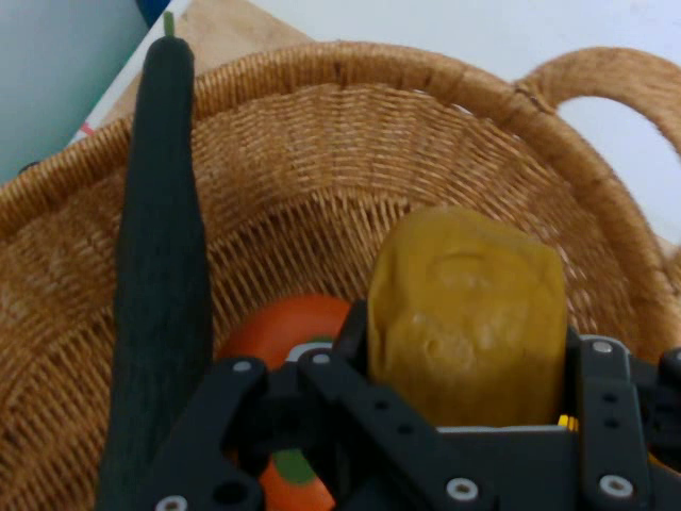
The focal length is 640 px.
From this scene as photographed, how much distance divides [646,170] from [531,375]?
0.756 feet

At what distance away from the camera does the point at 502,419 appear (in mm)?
147

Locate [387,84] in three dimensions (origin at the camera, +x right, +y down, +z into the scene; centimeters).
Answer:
(2.1, -7.8, 29.5)

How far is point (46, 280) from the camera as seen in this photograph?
279mm

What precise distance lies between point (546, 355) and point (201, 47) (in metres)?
0.268

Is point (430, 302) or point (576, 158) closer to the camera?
point (430, 302)

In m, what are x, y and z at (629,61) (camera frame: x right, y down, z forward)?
(0.107, -0.072, 0.242)

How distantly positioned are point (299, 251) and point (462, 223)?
0.508ft

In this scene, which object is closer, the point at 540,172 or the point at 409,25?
the point at 540,172

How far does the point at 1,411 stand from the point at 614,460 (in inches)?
10.25

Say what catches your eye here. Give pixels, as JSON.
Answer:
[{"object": "tomato", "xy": [282, 329]}, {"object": "cucumber", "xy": [160, 265]}]

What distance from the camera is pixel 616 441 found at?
0.350 ft

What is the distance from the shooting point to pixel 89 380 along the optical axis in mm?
290

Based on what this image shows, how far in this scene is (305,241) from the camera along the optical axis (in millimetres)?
315

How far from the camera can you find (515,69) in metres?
0.349

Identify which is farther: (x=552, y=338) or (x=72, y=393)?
(x=72, y=393)

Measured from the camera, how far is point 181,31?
0.349m

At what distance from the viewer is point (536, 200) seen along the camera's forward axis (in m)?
0.299
